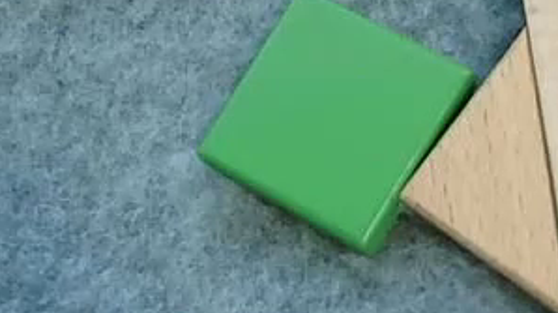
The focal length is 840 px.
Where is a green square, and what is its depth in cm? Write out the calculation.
Position in the image: (343, 104)
Edges: (285, 206), (387, 29)
Size in the image = √((387 - 285)² + (206 - 29)²) = 204 px
Real size ≈ 3.5 cm
Distance = focal length × real size / size in the image = 840 × 3.5 / 204 = 14.4 cm
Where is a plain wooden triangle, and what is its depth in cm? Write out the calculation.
Position in the image: (480, 188)
Edges: (403, 199), (549, 175)
Size in the image = √((549 - 403)² + (199 - 175)²) = 148 px
Real size ≈ 2.4 cm
Distance = focal length × real size / size in the image = 840 × 2.4 / 148 = 13.6 cm
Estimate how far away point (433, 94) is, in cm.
14.2
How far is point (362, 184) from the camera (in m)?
0.142
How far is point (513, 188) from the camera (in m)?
0.137
